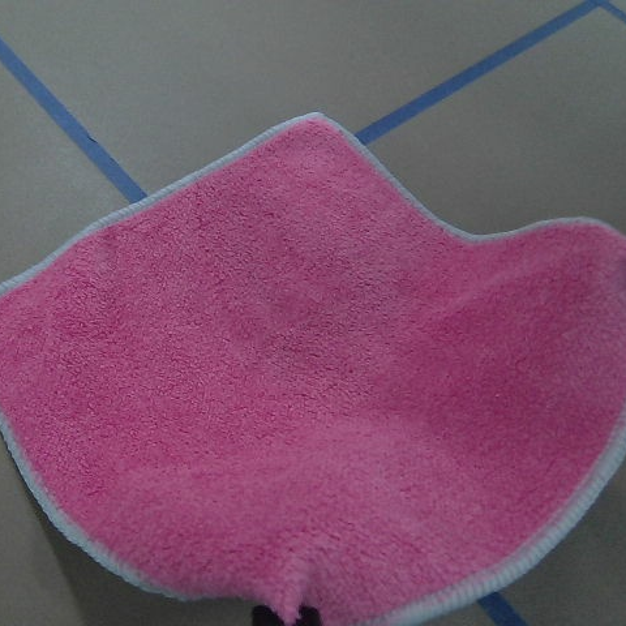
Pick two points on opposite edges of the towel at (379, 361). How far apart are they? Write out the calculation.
Physical span ≈ 22.9 cm
Edges: (62, 529), (620, 234)
Span in pixels = √((620 − 62)² + (529 − 234)²) = 631 px
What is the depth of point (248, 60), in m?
0.38
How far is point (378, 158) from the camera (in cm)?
34.8
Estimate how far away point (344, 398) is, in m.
0.27
